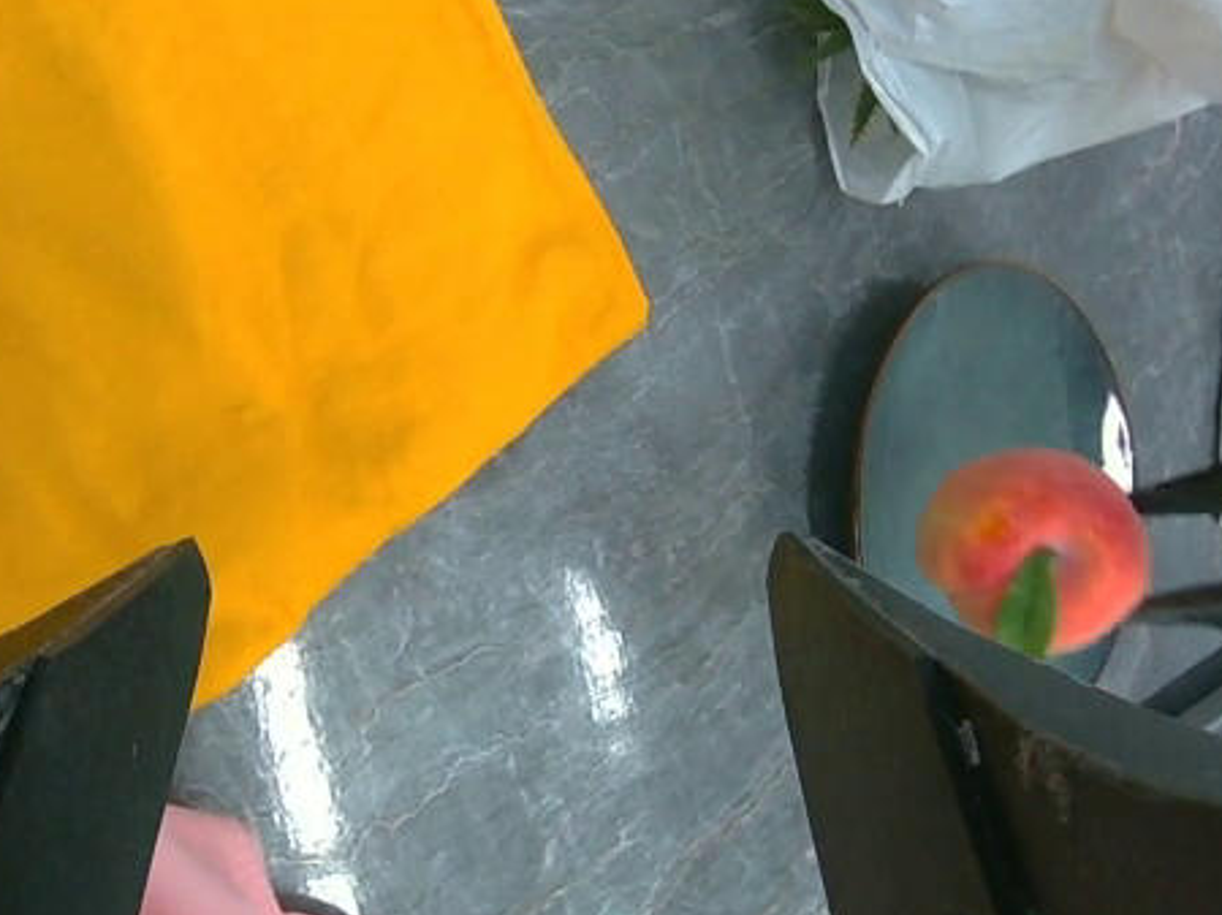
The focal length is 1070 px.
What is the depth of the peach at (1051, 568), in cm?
35.5
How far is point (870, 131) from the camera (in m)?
0.407
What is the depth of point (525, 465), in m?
0.355
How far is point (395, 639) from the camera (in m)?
0.328
